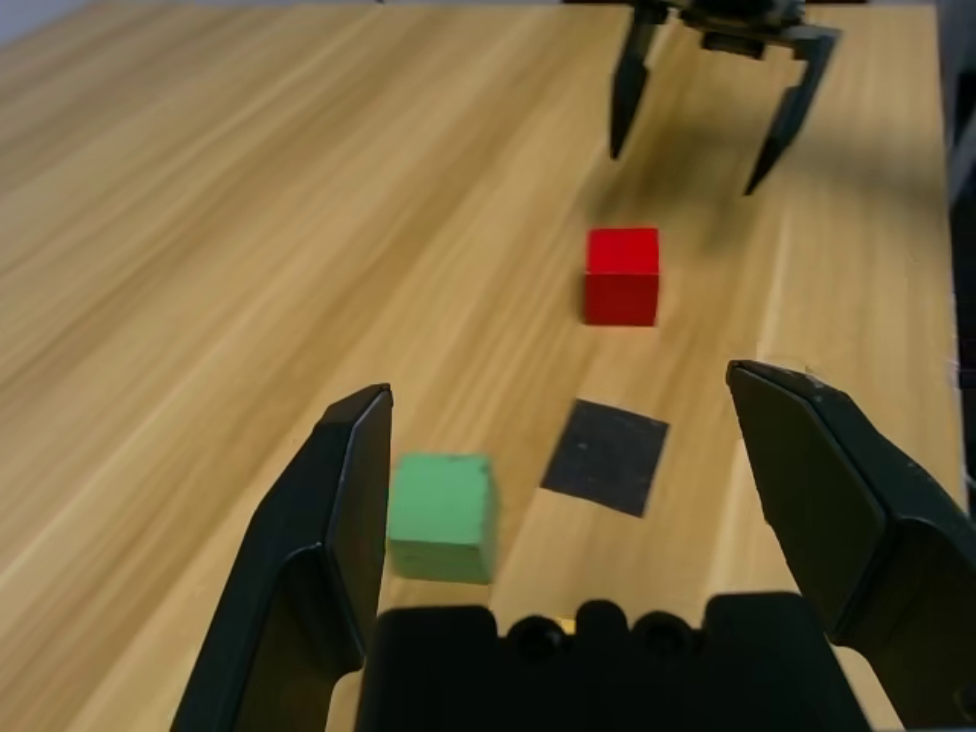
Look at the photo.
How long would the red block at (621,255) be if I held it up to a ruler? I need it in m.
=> Around 0.054m
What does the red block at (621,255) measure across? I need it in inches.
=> Around 1.5in
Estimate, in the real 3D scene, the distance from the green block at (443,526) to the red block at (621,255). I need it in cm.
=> Around 18.0cm
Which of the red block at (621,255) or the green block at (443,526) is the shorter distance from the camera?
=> The green block
